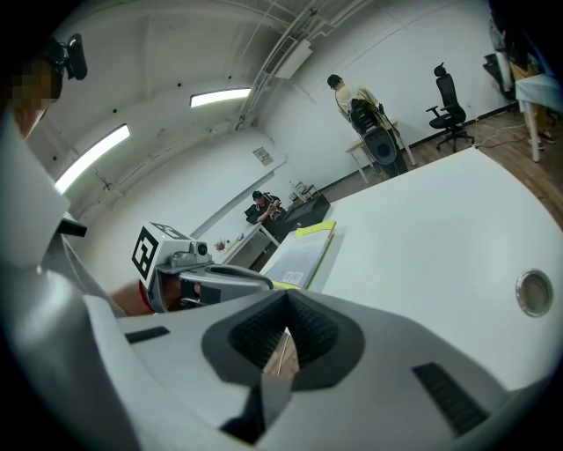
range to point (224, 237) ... 2.71m
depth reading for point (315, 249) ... 0.38m
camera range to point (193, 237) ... 2.35m
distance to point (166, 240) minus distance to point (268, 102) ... -2.77m
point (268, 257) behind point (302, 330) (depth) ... 2.73m
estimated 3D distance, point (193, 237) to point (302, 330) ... 2.97m
